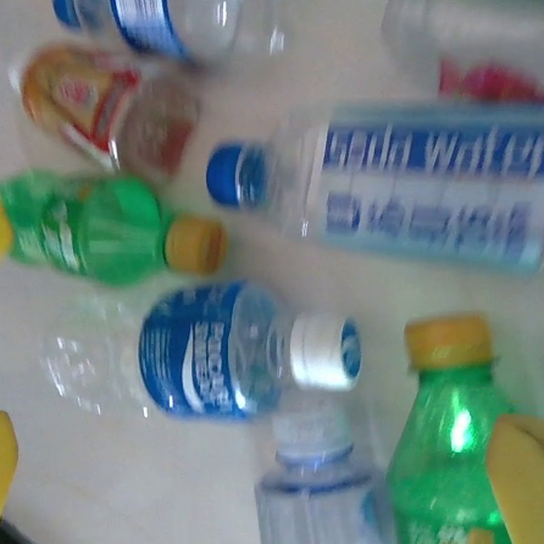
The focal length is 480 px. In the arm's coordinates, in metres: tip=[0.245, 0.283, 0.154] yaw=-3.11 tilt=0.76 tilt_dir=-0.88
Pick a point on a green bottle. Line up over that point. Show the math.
Green bottle: at (105, 229)
Going straight down, the gripper lands at: (405, 371)
Offset right in the picture ≈ -0.133 m
Offset up in the picture ≈ 0.066 m
Picture right, in the arm's axes = (cos(yaw), sin(yaw)) = (cos(-3.11), sin(-3.11)) = (-1.000, -0.032)
Picture up, in the arm's axes = (-sin(yaw), cos(yaw)) = (0.032, -1.000)
Move = offset right × picture right + offset up × picture up = -0.133 × (-1.000, -0.032) + 0.066 × (0.032, -1.000) = (0.135, -0.062) m
Goal = tip + move = (0.245, 0.283) + (0.135, -0.062) = (0.380, 0.221) m
Length of the move = √(0.135² + (-0.062)²) = 0.149 m
Lined up to begin with (within 0.02 m)? 0.149 ≥ 0.02, so no
